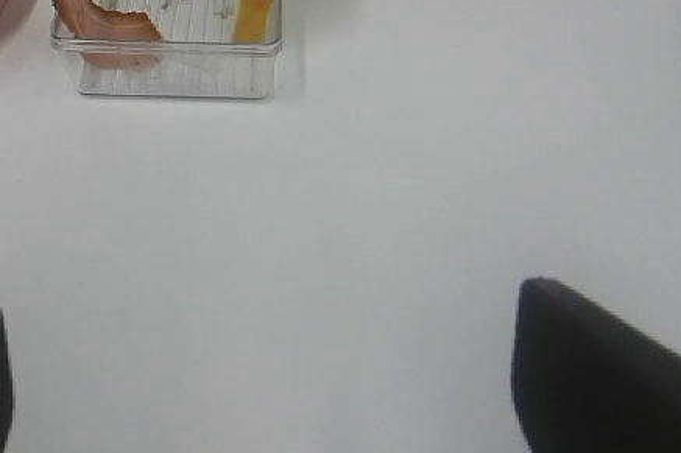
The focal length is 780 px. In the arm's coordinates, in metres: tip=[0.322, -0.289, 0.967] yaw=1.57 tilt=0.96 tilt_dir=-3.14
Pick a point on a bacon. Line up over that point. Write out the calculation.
Bacon: at (95, 22)
Spot straight below the gripper: below the picture
Offset right in the picture ~ -0.084 m
Offset up in the picture ~ 0.275 m
Picture right, in the arm's axes = (cos(yaw), sin(yaw)) = (cos(1.57), sin(1.57)) = (0.001, 1.000)
Picture up, in the arm's axes = (-sin(yaw), cos(yaw)) = (-1.000, 0.001)
Move = offset right * picture right + offset up * picture up = -0.084 * (0.001, 1.000) + 0.275 * (-1.000, 0.001) = (-0.275, -0.084) m
Goal = tip + move = (0.322, -0.289) + (-0.275, -0.084) = (0.047, -0.373) m
Length of the move = sqrt((-0.275)**2 + (-0.084)**2) = 0.288 m
Lined up before the move (within 0.02 m)? 0.288 >= 0.02, so no
